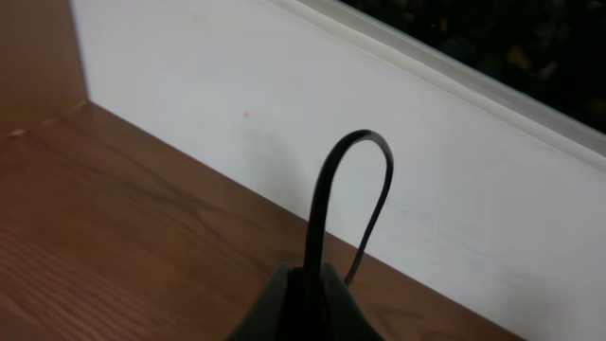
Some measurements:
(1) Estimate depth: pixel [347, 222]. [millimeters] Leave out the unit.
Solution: 588
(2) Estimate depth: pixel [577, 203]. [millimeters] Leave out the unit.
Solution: 412
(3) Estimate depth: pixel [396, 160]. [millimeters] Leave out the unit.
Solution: 476
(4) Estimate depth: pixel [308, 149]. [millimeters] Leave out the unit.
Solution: 525
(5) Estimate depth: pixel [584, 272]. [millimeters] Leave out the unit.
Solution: 466
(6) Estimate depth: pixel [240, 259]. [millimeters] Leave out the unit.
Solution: 526
